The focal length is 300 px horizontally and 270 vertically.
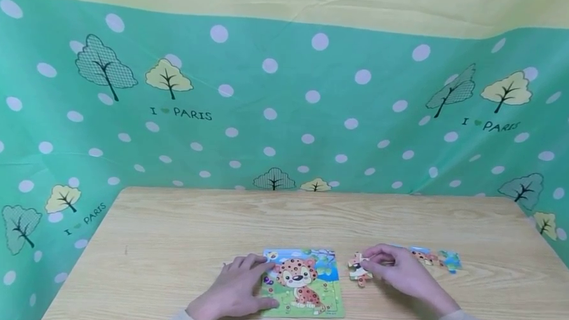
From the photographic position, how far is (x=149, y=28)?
1.503 feet

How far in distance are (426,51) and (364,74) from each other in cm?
9.6

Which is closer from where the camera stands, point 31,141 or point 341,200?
point 31,141

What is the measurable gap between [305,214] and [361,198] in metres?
0.154

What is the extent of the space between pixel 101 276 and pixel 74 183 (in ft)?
0.760

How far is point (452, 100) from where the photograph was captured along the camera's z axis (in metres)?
0.591

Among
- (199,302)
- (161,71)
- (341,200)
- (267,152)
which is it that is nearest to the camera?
(199,302)

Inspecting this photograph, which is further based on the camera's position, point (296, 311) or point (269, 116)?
point (269, 116)

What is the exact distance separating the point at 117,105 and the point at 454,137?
0.688 metres

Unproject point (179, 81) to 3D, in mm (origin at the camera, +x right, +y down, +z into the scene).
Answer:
(-182, -148, 518)

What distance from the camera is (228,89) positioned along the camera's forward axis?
0.533m

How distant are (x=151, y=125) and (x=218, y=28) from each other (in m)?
0.251

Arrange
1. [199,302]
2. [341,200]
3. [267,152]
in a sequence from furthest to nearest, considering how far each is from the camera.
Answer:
[341,200] > [267,152] > [199,302]

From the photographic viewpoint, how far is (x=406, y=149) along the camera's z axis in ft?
2.153

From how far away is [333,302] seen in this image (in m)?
0.519

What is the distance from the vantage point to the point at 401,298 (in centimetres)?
53.0

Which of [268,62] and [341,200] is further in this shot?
[341,200]

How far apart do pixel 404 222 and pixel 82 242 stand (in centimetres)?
74.8

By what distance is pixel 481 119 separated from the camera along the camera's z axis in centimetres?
60.4

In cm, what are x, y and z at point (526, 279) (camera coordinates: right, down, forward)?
(47.5, 26.0, 57.9)

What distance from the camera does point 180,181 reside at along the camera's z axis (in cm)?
73.4

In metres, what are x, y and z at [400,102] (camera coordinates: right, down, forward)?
(0.206, -0.112, 0.543)

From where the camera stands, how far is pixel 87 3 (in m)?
0.427
